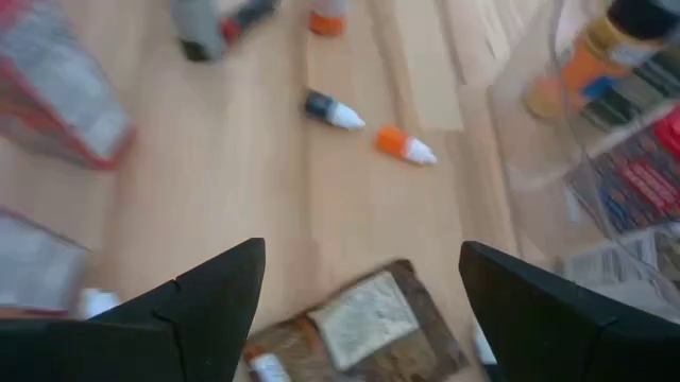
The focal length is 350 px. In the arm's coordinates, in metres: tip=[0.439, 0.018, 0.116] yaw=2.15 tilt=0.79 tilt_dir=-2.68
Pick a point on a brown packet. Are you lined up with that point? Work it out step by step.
Brown packet: pixel (367, 318)
Spot straight below the gripper: (329, 302)
Error right in the image ~ 0.025 m
Error up in the image ~ -0.011 m
Image right, in the arm's axes = (cos(yaw), sin(yaw)) = (cos(2.15), sin(2.15)) = (-0.547, 0.837)
Image up, in the arm's axes = (-sin(yaw), cos(yaw)) = (-0.837, -0.547)
Move = error right * image right + error up * image up = 0.025 * (-0.547, 0.837) + (-0.011) * (-0.837, -0.547) = (-0.004, 0.027) m
New position = tip + move = (0.439, 0.018) + (-0.004, 0.027) = (0.435, 0.045) m
Distance to move = sqrt((-0.004)**2 + 0.027**2) = 0.027 m
Lined up (within 0.02 m)? 0.027 >= 0.02, so no
